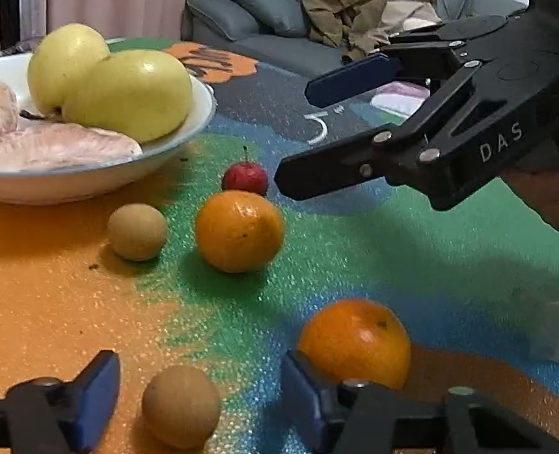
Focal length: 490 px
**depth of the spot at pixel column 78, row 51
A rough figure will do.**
The estimated depth of the spot at pixel column 78, row 51 from the camera is 11 inches.

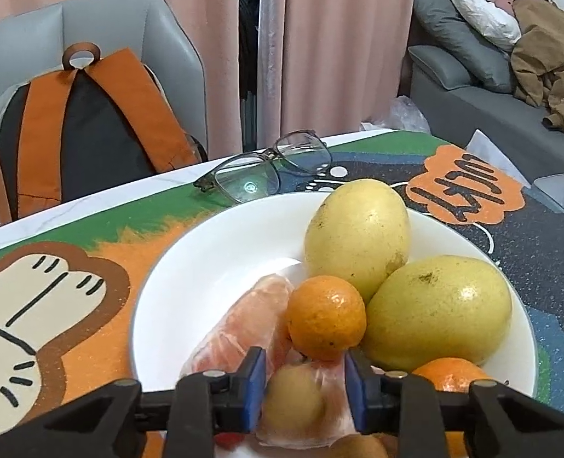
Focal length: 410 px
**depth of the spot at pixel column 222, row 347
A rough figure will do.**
The estimated depth of the spot at pixel column 222, row 347 from the camera is 7 inches.

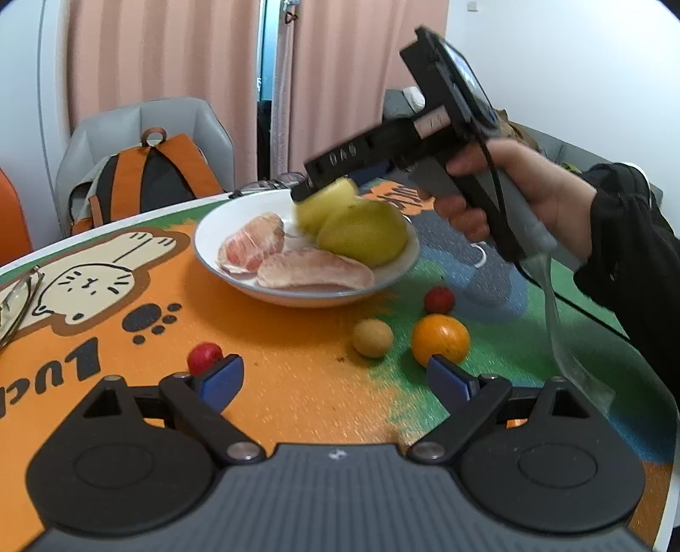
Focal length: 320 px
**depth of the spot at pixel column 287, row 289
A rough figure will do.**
The estimated depth of the spot at pixel column 287, row 289 from the camera is 9 inches.

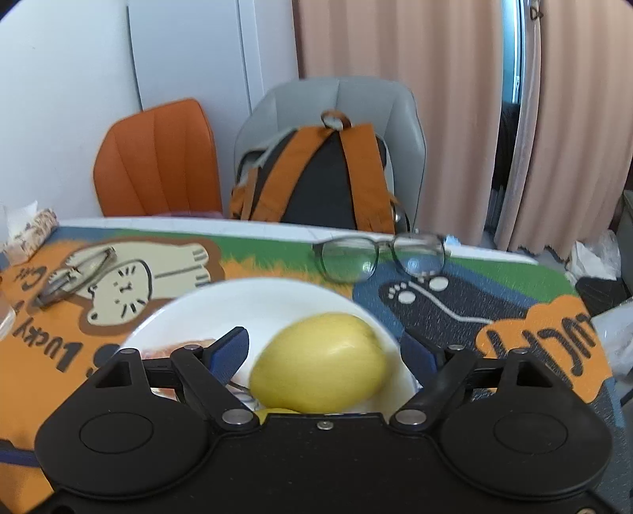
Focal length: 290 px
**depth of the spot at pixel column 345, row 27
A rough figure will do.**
The estimated depth of the spot at pixel column 345, row 27 from the camera is 38 inches.

